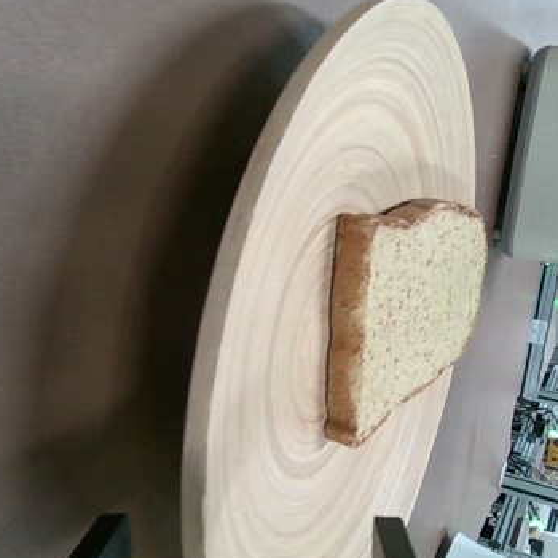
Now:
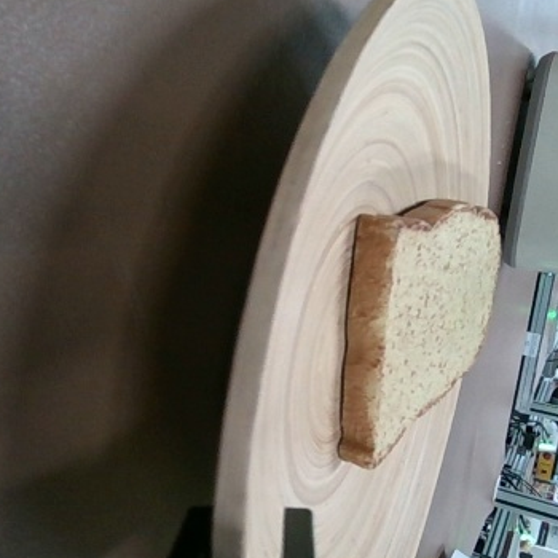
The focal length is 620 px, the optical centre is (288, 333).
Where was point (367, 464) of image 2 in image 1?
[350, 443]
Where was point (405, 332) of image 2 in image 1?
[387, 322]
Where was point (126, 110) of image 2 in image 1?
[127, 137]
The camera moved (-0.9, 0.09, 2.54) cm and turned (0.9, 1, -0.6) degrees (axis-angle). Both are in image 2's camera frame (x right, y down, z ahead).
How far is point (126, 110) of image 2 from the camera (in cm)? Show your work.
Match in image 1: (127, 137)
Lens distortion: small
Without the rotation = (127, 137) rotated by (-0.9, -1, 0.6) degrees = (118, 145)
Shift in y = 145 - 110 = 35 px
Pixels from centre = 145 - 333 = -188 px
Depth = (focal length × move down - pixels from centre × move ahead) / shift = (620 × 0.09 - (-188) × 2.54) / 35 = (55.8 - (-477.52)) / 35 = 533.32 / 35 = 15.2 cm
